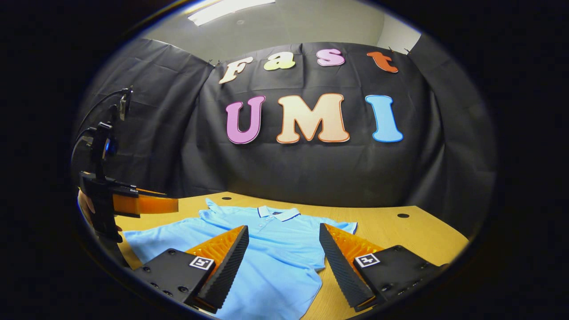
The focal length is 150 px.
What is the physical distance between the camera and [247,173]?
0.77 meters

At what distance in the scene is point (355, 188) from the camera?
60.9 centimetres

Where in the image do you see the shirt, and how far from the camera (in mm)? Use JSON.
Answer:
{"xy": [275, 249], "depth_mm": 268}

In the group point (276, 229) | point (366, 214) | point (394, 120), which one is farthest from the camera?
point (394, 120)

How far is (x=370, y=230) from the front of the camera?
355mm

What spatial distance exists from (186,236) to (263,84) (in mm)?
945

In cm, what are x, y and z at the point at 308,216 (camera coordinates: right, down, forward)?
(8.8, 22.7, 49.8)

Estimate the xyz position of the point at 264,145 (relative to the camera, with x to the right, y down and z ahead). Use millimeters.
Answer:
(-108, -111, 733)

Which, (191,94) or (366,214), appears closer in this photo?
(366,214)

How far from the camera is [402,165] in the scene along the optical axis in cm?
52.9

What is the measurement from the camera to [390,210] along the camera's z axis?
0.49m

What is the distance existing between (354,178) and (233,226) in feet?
1.83

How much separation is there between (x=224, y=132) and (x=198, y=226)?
656 mm

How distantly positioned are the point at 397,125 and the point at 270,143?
0.69 metres

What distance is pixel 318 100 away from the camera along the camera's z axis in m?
0.68

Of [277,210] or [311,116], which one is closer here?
[277,210]

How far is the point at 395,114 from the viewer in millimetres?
547

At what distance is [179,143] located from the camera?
0.78m
